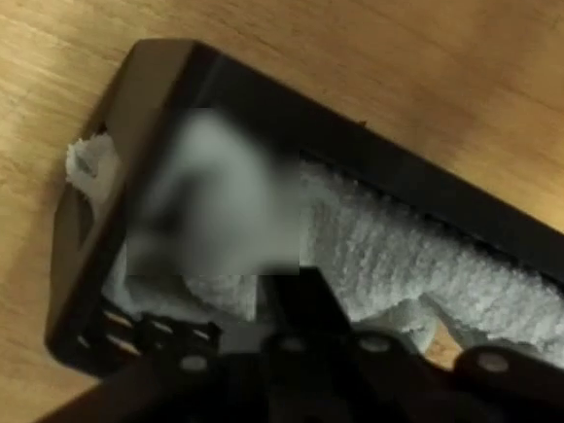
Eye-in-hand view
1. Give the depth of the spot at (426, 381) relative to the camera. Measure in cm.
approximately 11.5 centimeters
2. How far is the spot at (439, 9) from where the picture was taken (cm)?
approximately 30.3 centimeters
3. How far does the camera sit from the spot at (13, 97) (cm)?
approximately 26.2 centimeters
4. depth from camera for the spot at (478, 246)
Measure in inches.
approximately 7.1 inches
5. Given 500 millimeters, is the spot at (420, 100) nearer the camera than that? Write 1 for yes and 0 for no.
1
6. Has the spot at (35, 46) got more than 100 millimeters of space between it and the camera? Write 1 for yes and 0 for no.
1
